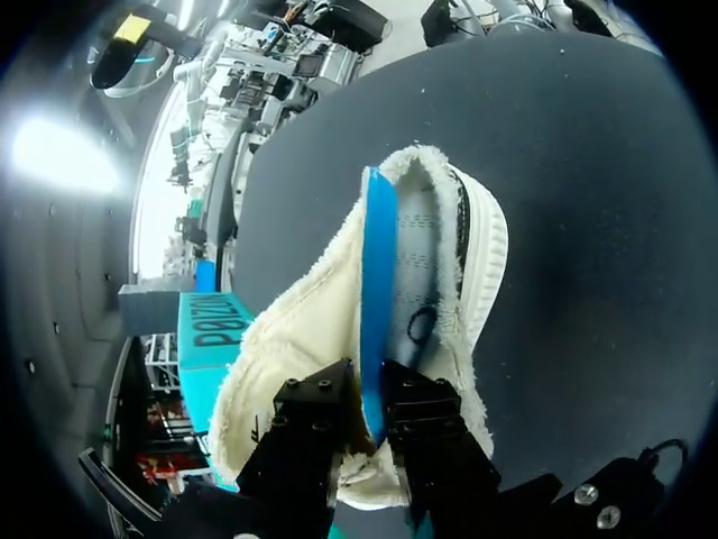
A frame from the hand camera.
How far does the camera sit from the blue insole at (377, 270)?
Answer:
10.3cm.
What is the Euclidean distance between the blue insole at (377, 270) and the spot at pixel (366, 334)?
Answer:
2.8cm.
Please tell me the depth of the spot at pixel (265, 117) as seen from the camera.
Answer:
229.9cm.
Camera-to-spot at pixel (332, 202) range?
Answer:
23.2cm.
What's the range from the camera to the spot at pixel (313, 328)?
Answer:
11.4cm.
